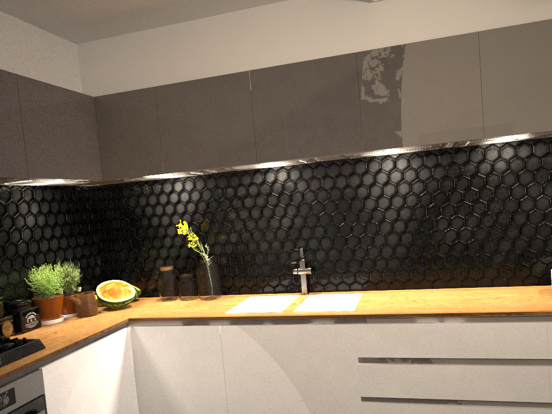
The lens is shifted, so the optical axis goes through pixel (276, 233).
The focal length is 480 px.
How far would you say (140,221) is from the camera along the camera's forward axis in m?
3.36

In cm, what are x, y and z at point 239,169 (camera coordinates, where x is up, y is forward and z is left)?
(41, 303, 23)

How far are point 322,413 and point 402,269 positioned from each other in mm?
979

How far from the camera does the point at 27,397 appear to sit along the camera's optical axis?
6.66 ft

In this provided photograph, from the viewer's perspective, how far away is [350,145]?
258 centimetres

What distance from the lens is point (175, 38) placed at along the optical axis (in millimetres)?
3197

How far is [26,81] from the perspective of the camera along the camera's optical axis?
2.47 metres

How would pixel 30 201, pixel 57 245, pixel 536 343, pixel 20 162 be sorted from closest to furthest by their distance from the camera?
pixel 536 343 → pixel 20 162 → pixel 30 201 → pixel 57 245

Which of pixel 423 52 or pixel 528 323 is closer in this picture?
pixel 528 323

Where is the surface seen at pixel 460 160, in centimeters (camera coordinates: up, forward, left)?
(42, 275, -106)

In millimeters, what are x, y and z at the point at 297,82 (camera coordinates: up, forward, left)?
(833, 2633, -120)

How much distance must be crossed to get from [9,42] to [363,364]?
108 inches

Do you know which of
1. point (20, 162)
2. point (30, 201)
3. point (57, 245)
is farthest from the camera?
point (57, 245)

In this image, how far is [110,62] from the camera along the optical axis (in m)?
3.35

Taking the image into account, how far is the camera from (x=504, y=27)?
91.7 inches

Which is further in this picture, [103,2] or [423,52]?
[103,2]

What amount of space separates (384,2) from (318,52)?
18.4 inches

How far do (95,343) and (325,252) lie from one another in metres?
1.43

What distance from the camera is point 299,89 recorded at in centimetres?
263

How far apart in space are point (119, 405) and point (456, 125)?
234 cm

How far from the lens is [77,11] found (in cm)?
286

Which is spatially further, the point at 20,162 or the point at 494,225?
the point at 494,225

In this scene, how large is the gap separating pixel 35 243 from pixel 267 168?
1497 mm
